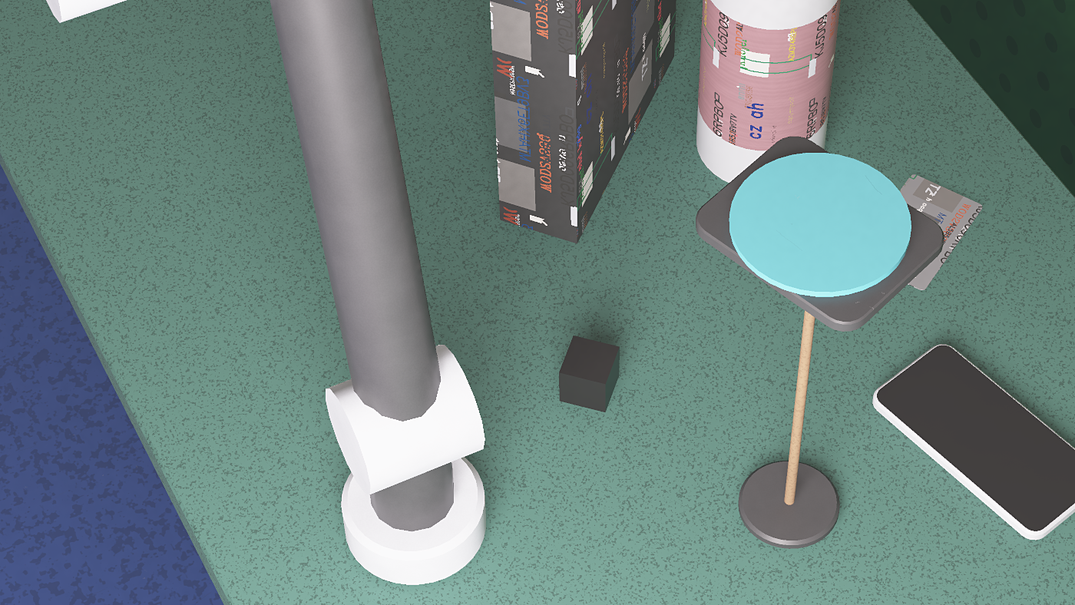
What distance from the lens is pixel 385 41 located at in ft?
5.890

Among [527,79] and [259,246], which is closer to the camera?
[527,79]

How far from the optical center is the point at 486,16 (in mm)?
1808

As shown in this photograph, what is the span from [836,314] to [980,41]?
1.122 meters

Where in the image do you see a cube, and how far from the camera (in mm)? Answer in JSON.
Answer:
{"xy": [589, 374], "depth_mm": 1574}

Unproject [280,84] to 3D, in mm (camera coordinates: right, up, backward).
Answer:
(-180, 153, -1772)

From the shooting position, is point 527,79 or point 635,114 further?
point 635,114

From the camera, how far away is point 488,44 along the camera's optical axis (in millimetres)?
1791

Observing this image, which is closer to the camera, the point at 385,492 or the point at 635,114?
the point at 385,492

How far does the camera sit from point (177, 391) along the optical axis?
5.280 feet

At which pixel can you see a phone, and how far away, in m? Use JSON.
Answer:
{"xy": [984, 439], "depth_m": 1.566}

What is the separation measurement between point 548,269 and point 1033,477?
1.130ft

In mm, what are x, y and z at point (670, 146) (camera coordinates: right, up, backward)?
(91, 107, -1730)

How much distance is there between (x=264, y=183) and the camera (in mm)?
1715

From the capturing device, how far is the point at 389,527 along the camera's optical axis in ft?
4.928

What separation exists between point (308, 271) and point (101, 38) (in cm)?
26.7

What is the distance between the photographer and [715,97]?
1657 mm

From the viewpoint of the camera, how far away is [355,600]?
4.963 ft

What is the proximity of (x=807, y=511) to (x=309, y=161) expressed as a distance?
0.414 m
